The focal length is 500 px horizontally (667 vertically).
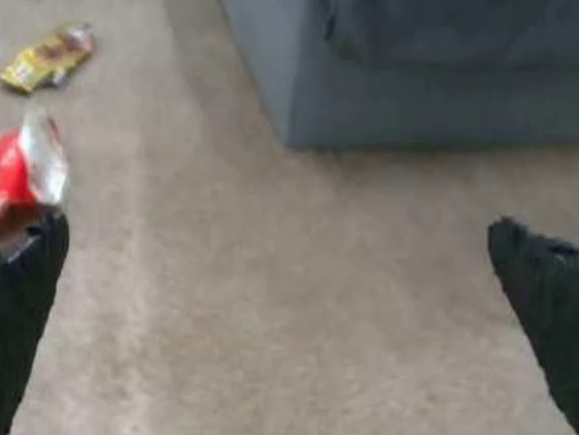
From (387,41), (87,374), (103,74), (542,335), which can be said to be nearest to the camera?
(542,335)

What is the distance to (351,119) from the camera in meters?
0.689

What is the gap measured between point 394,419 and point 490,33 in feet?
1.208

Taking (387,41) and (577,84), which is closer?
(387,41)

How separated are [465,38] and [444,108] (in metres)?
0.118

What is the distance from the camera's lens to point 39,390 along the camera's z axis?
0.394 meters

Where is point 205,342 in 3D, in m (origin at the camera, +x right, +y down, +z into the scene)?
(-0.079, 0.088, 0.459)

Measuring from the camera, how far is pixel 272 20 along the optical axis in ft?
2.287

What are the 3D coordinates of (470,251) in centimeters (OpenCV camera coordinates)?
(21.1, 3.0, 62.2)

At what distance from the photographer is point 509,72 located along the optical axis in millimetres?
710

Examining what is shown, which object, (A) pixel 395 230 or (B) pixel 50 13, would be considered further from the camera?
(B) pixel 50 13

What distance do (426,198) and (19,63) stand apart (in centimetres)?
59.4

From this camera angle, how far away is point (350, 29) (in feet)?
1.771

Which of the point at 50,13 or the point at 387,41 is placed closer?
the point at 387,41

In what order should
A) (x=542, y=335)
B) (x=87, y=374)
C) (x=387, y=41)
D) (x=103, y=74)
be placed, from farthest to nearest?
(x=103, y=74), (x=387, y=41), (x=87, y=374), (x=542, y=335)

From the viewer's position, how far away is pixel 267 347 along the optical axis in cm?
47.0

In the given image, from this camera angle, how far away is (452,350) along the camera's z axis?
51.1 cm

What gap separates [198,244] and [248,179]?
0.399 feet

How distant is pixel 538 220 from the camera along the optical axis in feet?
2.266

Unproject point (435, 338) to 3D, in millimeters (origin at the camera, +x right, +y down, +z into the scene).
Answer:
(143, 91, 517)

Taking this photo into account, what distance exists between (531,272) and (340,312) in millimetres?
406

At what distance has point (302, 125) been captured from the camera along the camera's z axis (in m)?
0.677

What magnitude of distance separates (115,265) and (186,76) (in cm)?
35.7
